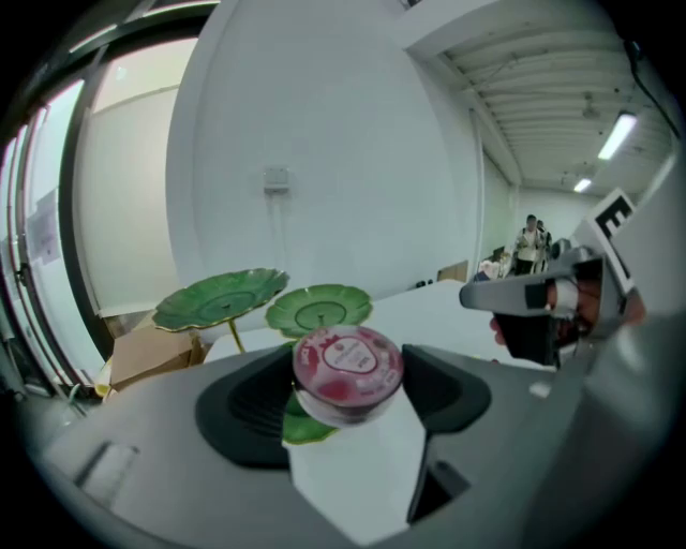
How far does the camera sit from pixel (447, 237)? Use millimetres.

Approx. 1095 millimetres.

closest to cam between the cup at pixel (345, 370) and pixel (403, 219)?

The cup at pixel (345, 370).

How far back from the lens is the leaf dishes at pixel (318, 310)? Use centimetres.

Approx. 32.3 centimetres.

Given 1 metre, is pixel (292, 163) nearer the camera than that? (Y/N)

Y.

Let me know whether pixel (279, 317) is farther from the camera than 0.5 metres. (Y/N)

N.

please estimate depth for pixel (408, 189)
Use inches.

Approx. 31.4 inches.

